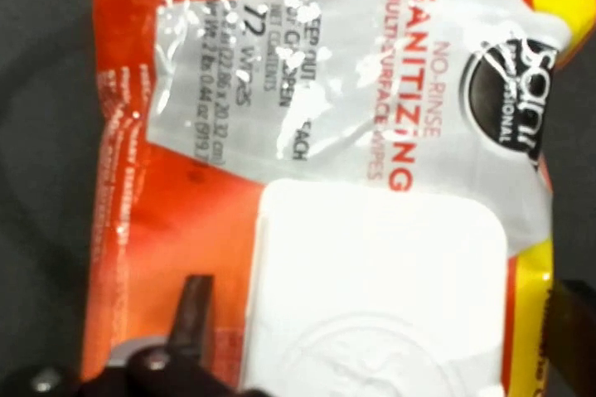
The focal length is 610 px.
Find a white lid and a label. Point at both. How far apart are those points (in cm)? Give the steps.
White lid: at (379, 289), depth ≈ 15.3 cm
Label: at (364, 76), depth ≈ 15.6 cm
Offset across the image ≈ 5.5 cm
Depth offset = 15.6 − 15.3 = 0.3 cm
Total distance = √(offset across the image² + depth offset²) = √(5.5² + 0.3²) = 5.5 cm
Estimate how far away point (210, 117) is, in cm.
15.5
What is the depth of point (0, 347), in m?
0.18
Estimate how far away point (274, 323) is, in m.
0.15
